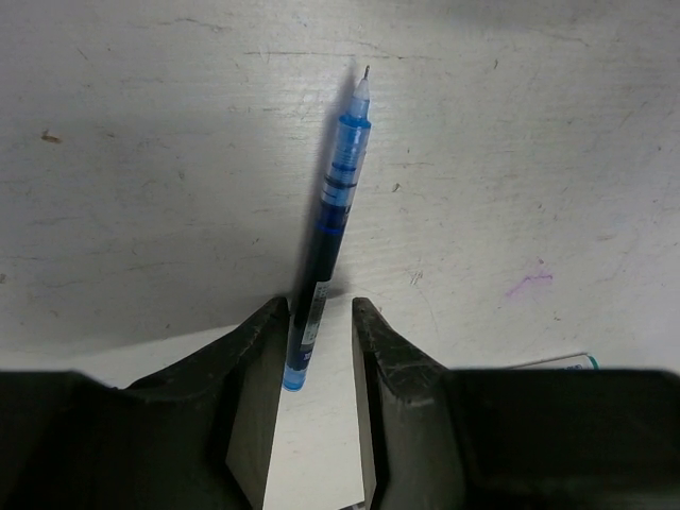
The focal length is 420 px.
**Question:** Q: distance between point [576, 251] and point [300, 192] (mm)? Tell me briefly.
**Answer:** The estimated distance from point [300, 192] to point [576, 251] is 143mm.

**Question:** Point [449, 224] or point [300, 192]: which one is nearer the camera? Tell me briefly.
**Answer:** Comparing point [449, 224] and point [300, 192], the smaller distance from the camera belongs to point [300, 192].

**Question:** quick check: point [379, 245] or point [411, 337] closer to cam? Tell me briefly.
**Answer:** Looking at point [379, 245] and point [411, 337], what sits nearer the lens is point [379, 245].

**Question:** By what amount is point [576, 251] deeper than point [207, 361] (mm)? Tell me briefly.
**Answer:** The depth gap between point [207, 361] and the farther point [576, 251] is 107mm.

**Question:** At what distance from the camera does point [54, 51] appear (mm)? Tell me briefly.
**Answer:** Seen from the camera, point [54, 51] lies at a depth of 86mm.

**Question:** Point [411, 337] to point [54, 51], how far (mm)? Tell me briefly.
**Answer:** A straight line from point [411, 337] to point [54, 51] would be 161mm long.

